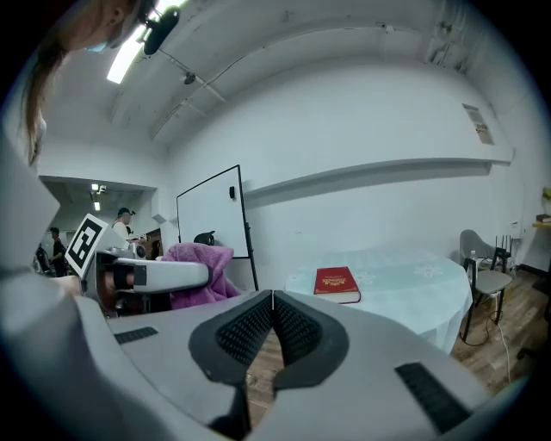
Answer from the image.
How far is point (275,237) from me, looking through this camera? Roughly 1.38 m from the viewpoint.
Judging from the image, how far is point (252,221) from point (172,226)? Approximately 1.58 m.
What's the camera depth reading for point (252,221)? Roughly 1.47 m.
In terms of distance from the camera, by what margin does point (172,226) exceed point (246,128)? Just about 0.58 m.
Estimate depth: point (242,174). Somewhere near 1.35 m.
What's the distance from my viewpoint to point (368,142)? The camera is 0.89 m from point (368,142).
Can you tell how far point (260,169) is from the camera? Maybe 1.26 m.
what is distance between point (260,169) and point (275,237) About 0.73 m, straight-line.
